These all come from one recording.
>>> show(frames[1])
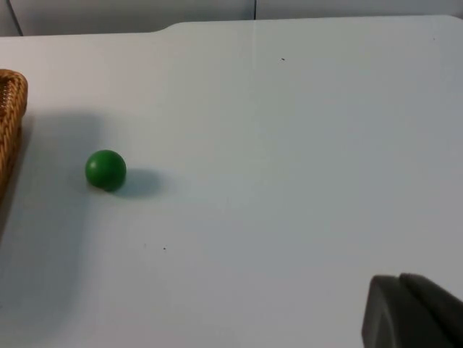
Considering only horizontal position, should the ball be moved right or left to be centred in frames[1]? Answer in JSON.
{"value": "right"}
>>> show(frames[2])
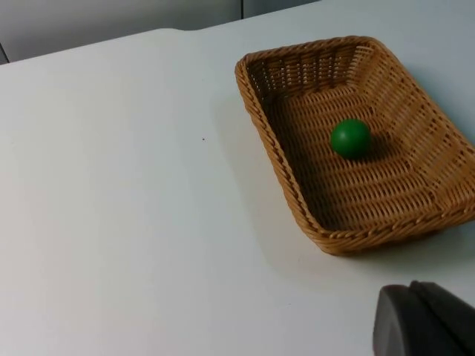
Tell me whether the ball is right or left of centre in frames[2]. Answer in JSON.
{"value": "right"}
